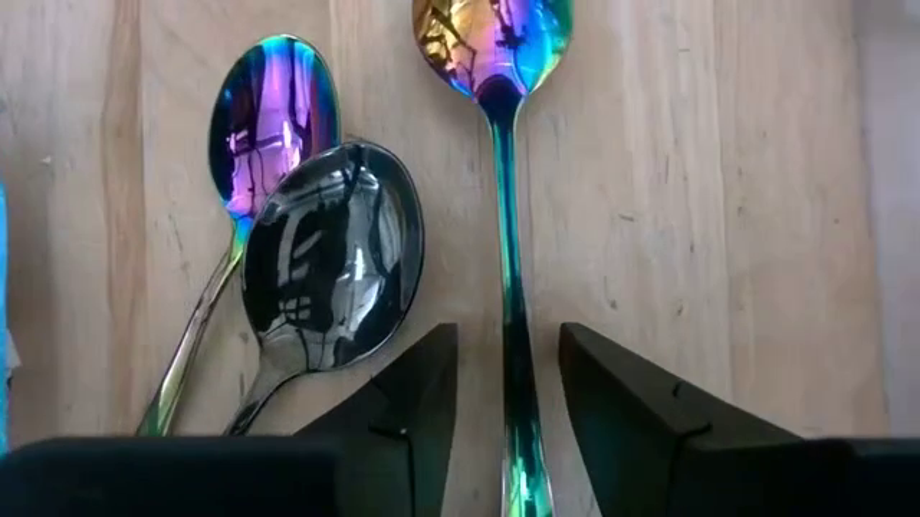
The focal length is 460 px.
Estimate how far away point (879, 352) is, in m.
0.105
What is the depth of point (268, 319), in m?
0.088
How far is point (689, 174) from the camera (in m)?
0.105
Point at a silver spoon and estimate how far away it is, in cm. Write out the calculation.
Pixel: (334, 257)
Opposite edges: (244, 283), (411, 300)
Apparent size = √((411 - 244)² + (300 - 283)²) = 168 px
Real size ≈ 3.2 cm
Distance = focal length · real size / apparent size = 460 · 3.2 / 168 = 8.8 cm
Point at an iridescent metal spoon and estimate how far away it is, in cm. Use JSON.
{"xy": [276, 108], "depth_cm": 9.1}
